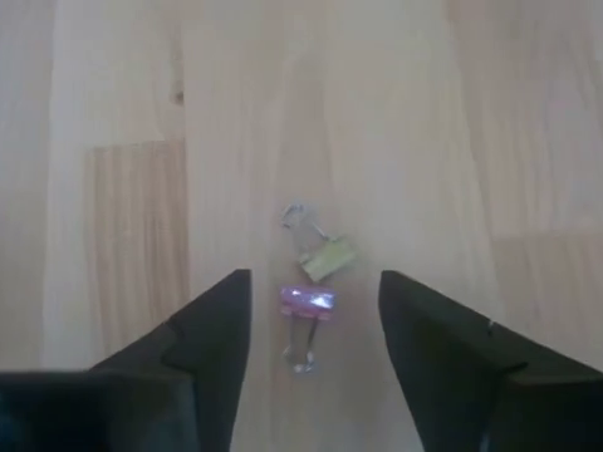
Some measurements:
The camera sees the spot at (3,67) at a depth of fourteen centimetres.
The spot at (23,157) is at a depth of thirteen centimetres.
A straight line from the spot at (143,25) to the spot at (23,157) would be six centimetres long.
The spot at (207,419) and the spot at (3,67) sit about fifteen centimetres from each other.
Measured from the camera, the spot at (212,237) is twelve centimetres away.
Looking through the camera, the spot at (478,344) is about seven centimetres away.
